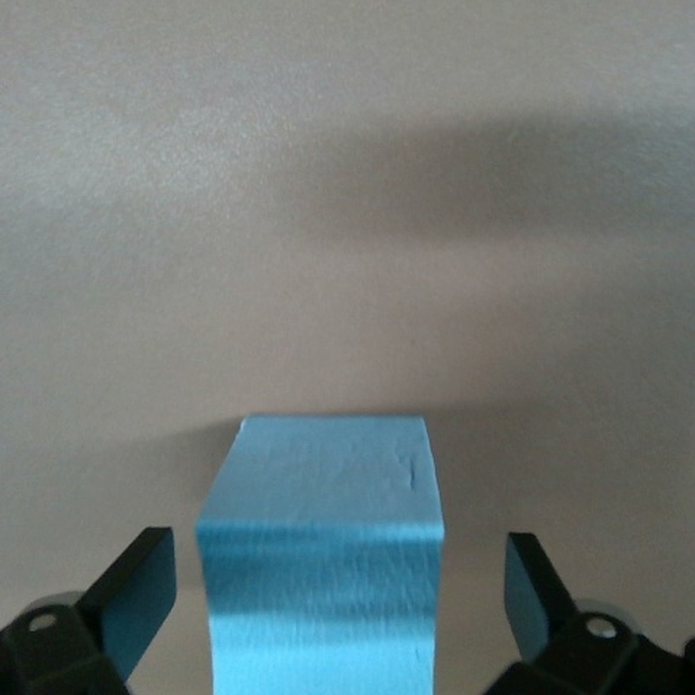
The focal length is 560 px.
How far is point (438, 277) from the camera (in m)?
0.17
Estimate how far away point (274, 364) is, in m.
0.17
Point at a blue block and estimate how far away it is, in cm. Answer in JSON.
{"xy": [321, 534], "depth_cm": 12.4}
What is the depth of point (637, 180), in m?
0.16
